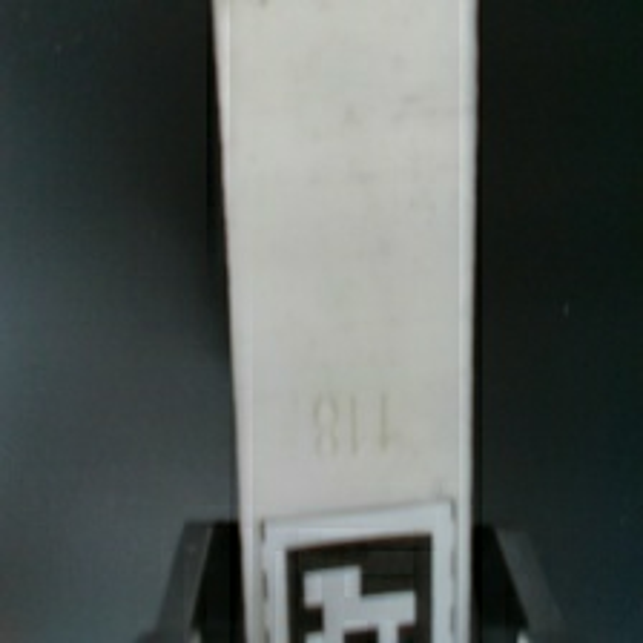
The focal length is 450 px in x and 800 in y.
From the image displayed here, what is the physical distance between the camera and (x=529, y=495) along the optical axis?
124mm

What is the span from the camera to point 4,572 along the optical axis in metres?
0.105

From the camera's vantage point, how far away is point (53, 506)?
105mm
